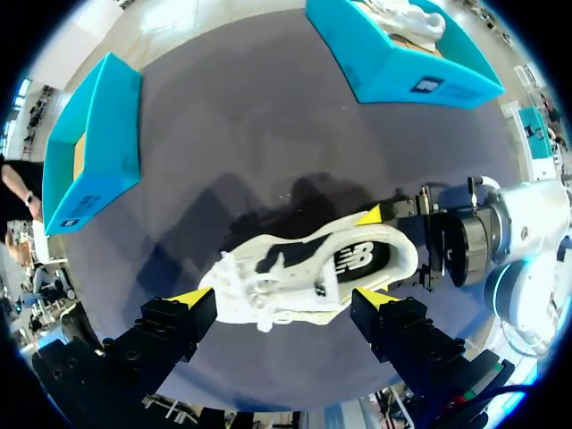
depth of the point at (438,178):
25.0cm
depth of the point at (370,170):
25.7cm
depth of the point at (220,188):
26.9cm
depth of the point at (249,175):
26.6cm
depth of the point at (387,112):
24.7cm
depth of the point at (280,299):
18.7cm
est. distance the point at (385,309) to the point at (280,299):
13.7cm
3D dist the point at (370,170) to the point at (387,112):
11.7cm
